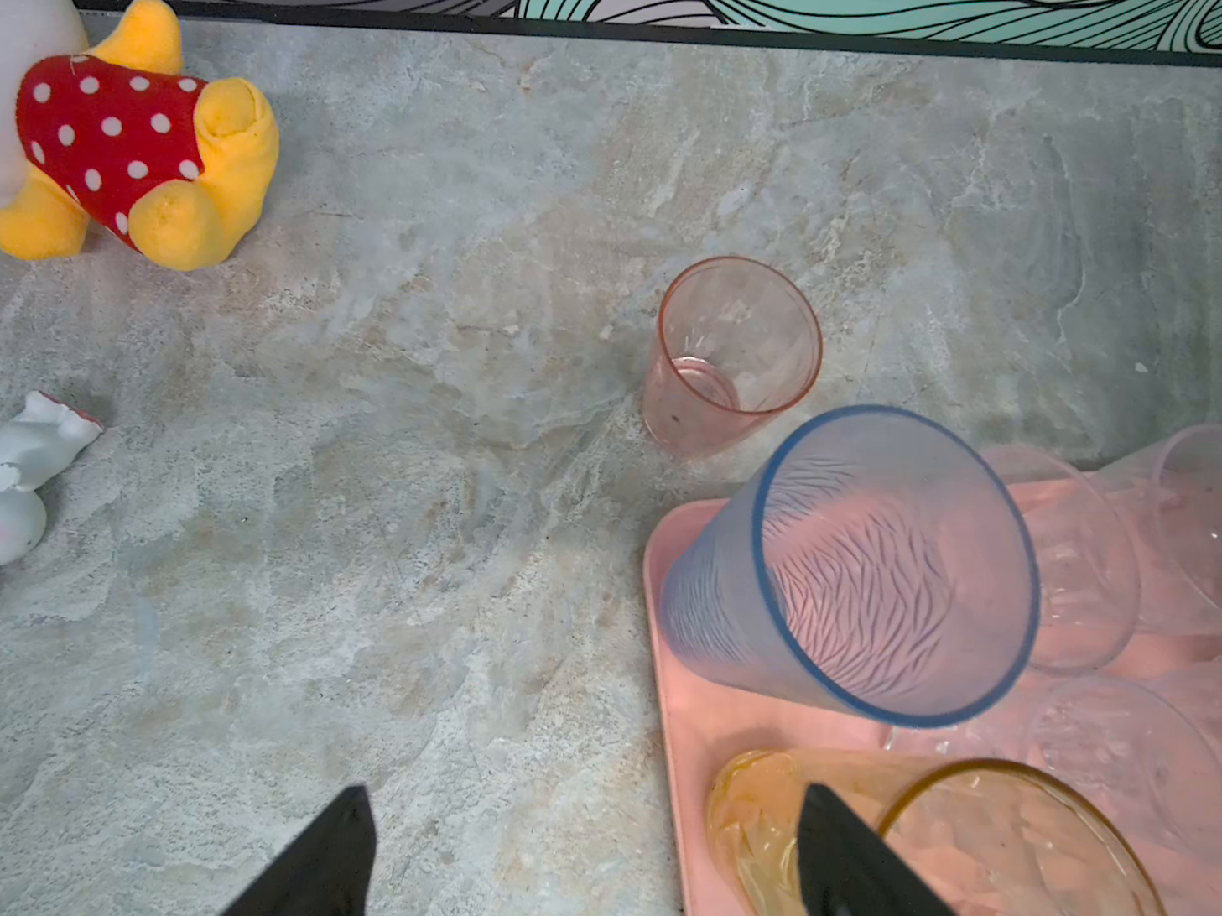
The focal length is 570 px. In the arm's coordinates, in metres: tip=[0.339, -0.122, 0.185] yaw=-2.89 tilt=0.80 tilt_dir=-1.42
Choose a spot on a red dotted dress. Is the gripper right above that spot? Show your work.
Red dotted dress: at (103, 118)
Going straight down, the gripper lands at: (541, 737)
Gap right in the picture ≈ -0.205 m
Gap up in the picture ≈ 0.252 m
Picture right, in the arm's axes = (cos(yaw), sin(yaw)) = (cos(-2.89), sin(-2.89)) = (-0.969, -0.249)
Picture up, in the arm's axes = (-sin(yaw), cos(yaw)) = (0.249, -0.969)
Move = gap right × picture right + gap up × picture up = -0.205 × (-0.969, -0.249) + 0.252 × (0.249, -0.969) = (0.261, -0.193) m
Goal = tip + move = (0.339, -0.122) + (0.261, -0.193) = (0.600, -0.315) m
Length of the move = √(0.261² + (-0.193)²) = 0.325 m
Lined up (within 0.02 m)? 0.325 ≥ 0.02, so no
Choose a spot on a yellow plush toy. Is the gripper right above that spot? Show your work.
Yellow plush toy: at (41, 132)
Going straight down, the gripper lands at: (541, 737)
Gap right in the picture ≈ -0.234 m
Gap up in the picture ≈ 0.247 m
Picture right, in the arm's axes = (cos(yaw), sin(yaw)) = (cos(-2.89), sin(-2.89)) = (-0.969, -0.249)
Picture up, in the arm's axes = (-sin(yaw), cos(yaw)) = (0.249, -0.969)
Move = gap right × picture right + gap up × picture up = -0.234 × (-0.969, -0.249) + 0.247 × (0.249, -0.969) = (0.288, -0.181) m
Goal = tip + move = (0.339, -0.122) + (0.288, -0.181) = (0.627, -0.303) m
Length of the move = √(0.288² + (-0.181)²) = 0.340 m
Lined up (within 0.02 m)? 0.340 ≥ 0.02, so no
